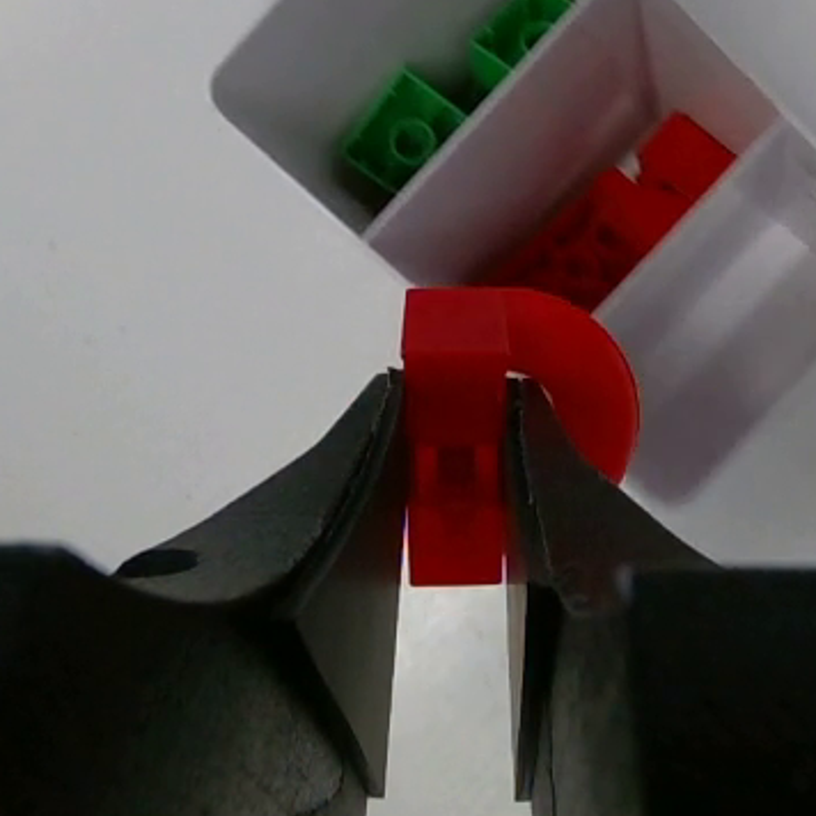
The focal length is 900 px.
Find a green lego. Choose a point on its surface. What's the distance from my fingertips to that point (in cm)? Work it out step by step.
Where the fingertips would meet: at (458, 394), depth: about 14.9 cm
Green lego: at (402, 127), depth: about 26.4 cm
Forward = object depth - fingertip depth = 26.4 - 14.9 = 11.5 cm
Right of the fingertips: about -2.1 cm
Down from the fingertips: about -6.5 cm
Total distance = sqrt(forward^2 + right^2 + down^2) = sqrt(11.5^2 + (-2.1)^2 + (-6.5)^2) = 13.4 cm
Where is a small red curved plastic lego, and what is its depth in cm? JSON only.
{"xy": [468, 338], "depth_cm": 13.5}
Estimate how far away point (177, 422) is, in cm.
34.3
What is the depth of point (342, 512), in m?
0.088
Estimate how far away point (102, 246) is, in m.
0.362
